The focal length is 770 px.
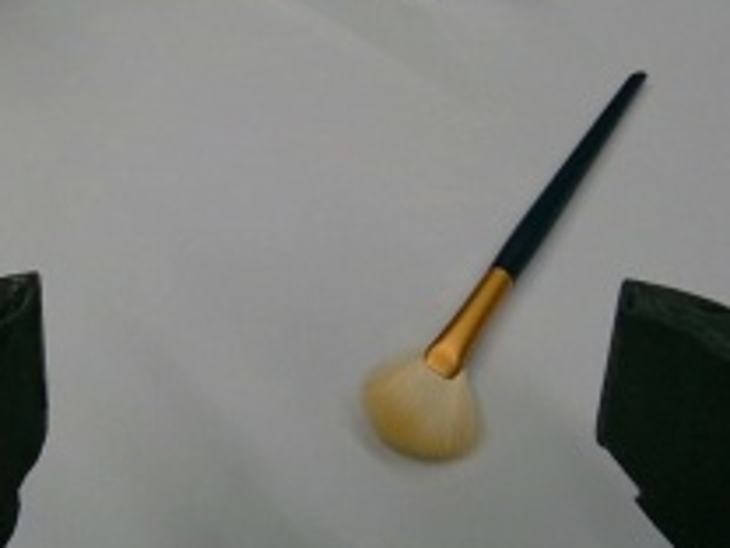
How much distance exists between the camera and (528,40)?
277 mm

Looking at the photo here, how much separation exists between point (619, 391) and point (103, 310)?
5.20 inches

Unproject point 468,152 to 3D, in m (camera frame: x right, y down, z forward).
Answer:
(0.030, -0.036, 0.236)

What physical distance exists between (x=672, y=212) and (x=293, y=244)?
0.104 meters

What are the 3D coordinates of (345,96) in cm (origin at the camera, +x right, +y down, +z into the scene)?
(-0.7, -5.8, 25.1)

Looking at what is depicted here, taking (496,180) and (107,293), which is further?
(496,180)

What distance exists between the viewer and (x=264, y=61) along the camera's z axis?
0.861 feet

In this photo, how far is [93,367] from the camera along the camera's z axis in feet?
0.584

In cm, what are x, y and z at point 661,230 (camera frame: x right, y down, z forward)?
(7.8, -1.2, 21.9)

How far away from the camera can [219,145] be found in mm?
232

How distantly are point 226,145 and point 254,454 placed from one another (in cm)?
10.5

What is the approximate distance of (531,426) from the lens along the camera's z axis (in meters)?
0.176

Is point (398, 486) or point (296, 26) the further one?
point (296, 26)

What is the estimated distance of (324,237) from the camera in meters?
0.210

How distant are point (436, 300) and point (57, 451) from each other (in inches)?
3.87

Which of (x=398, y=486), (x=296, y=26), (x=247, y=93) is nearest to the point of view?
(x=398, y=486)

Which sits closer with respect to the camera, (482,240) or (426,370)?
(426,370)

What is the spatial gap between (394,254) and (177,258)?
5.8 cm

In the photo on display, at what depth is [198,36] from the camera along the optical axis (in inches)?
10.66

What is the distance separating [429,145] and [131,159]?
0.091m

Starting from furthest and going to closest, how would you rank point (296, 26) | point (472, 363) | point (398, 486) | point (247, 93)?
1. point (296, 26)
2. point (247, 93)
3. point (472, 363)
4. point (398, 486)

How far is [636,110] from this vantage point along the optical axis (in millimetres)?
254

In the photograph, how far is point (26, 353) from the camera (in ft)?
0.274
